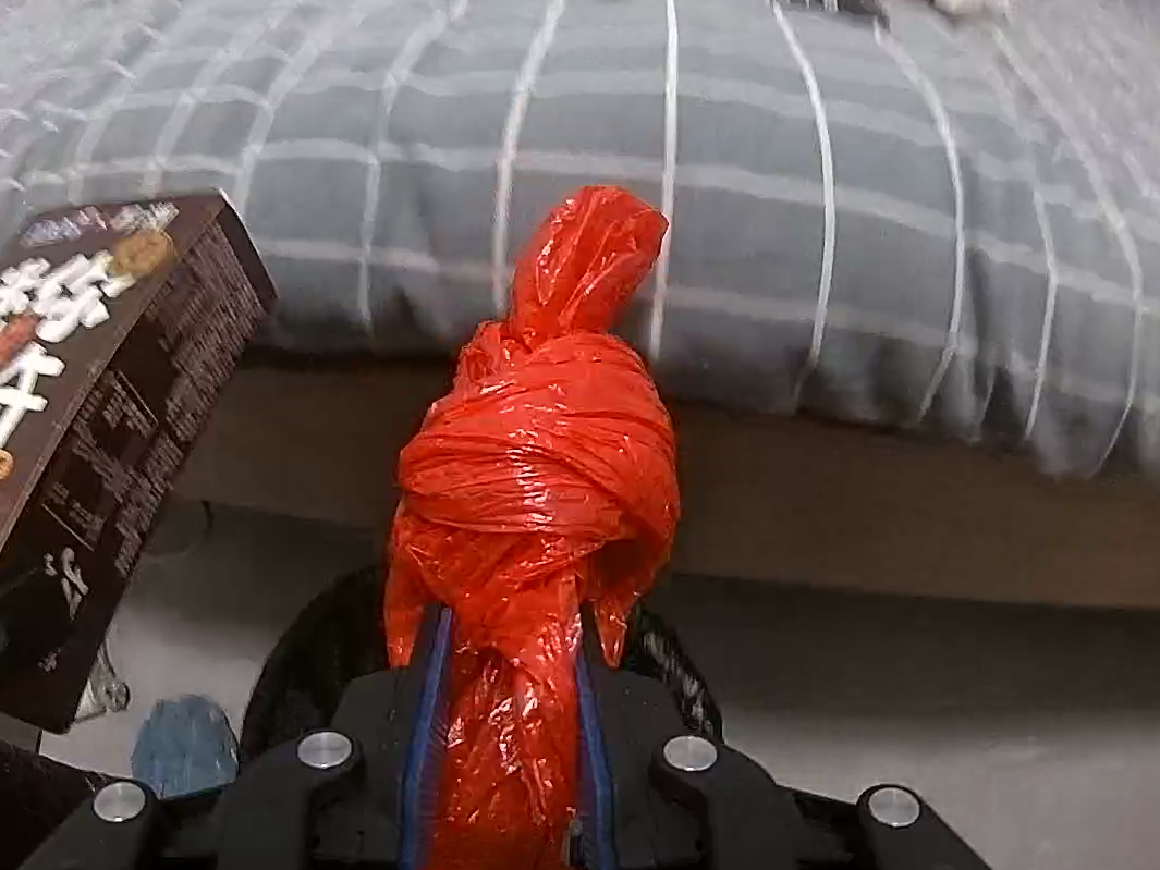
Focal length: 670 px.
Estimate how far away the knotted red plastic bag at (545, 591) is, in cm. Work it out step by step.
True span ≈ 4.6 cm
Edge pixels: (390, 570), (634, 604)
Apparent span = √((634 - 390)² + (604 - 570)²) = 246 px
Depth = focal length × true span / apparent span = 670 × 4.6 / 246 = 12.5 cm
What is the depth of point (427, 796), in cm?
7.7
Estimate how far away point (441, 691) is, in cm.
9.3
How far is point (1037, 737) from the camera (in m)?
0.511
